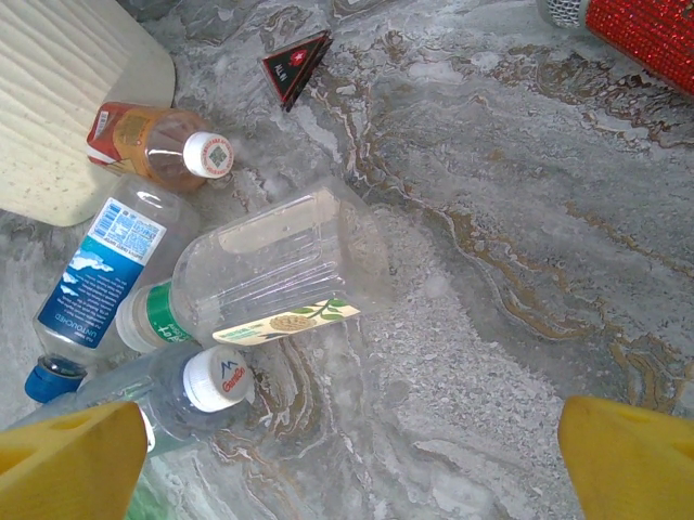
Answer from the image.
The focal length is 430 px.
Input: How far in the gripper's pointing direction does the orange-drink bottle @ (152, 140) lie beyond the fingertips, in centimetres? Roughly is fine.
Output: About 23 centimetres along the axis.
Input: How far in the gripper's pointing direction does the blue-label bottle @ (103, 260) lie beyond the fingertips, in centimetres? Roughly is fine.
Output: About 17 centimetres along the axis.
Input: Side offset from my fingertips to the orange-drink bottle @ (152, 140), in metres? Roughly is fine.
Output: Looks like 0.13 metres to the left.
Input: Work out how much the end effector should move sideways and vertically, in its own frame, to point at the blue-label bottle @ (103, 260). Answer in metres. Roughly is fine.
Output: Move 0.15 metres to the left and 0.04 metres down.
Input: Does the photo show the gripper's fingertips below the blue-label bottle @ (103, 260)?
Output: Yes.
